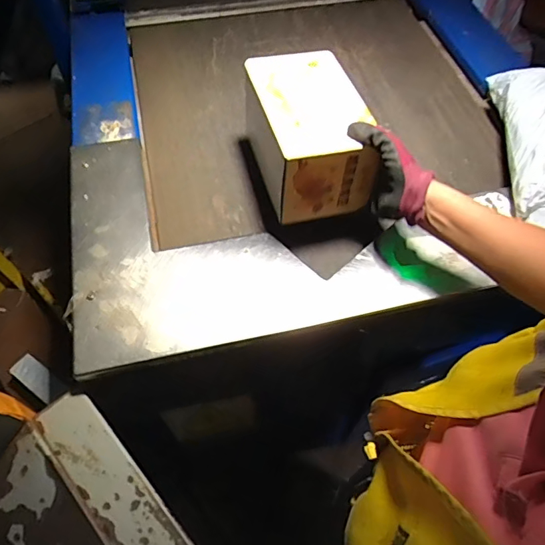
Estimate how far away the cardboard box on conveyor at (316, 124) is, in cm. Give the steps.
Opposite edges: (308, 51), (308, 221)
True size ~ 23.9 cm
Size in the image = 221 - 51 = 170 px
Focal length ~ 460 px
Distance from the camera = focal length * true size / size in the image = 460 * 23.9 / 170 = 64.7 cm
